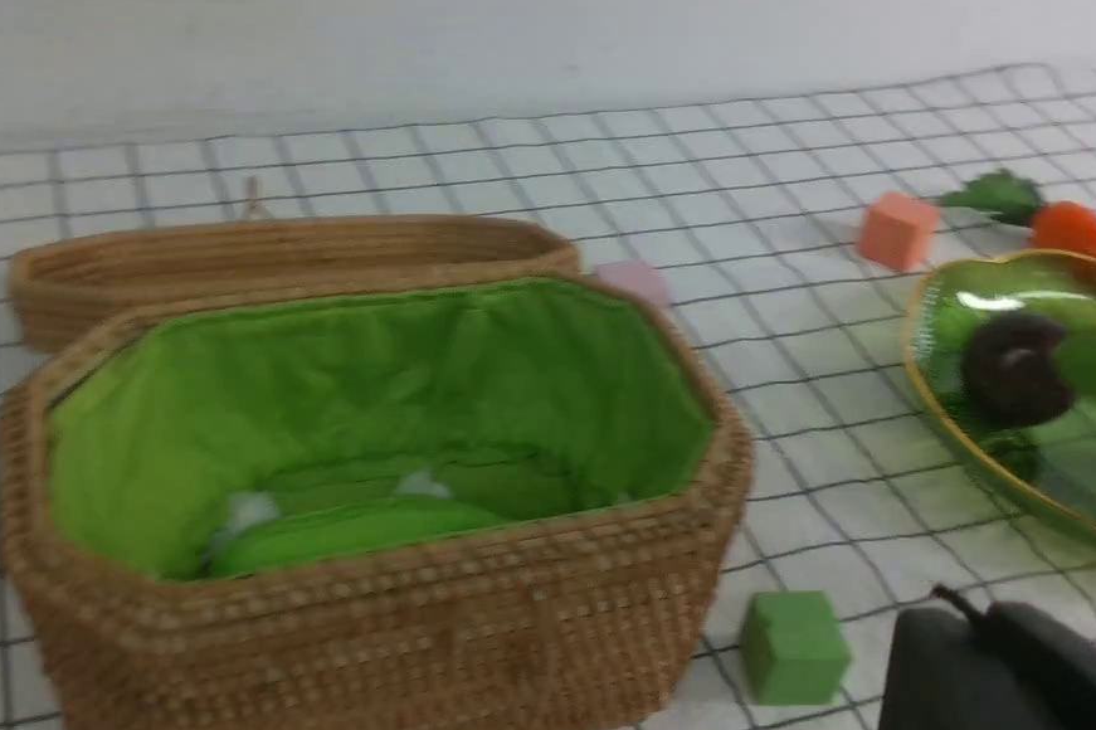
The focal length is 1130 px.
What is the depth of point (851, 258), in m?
0.779
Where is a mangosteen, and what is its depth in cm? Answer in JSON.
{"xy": [1017, 390], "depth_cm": 60.9}
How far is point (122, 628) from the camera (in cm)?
34.5
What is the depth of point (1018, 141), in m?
0.941
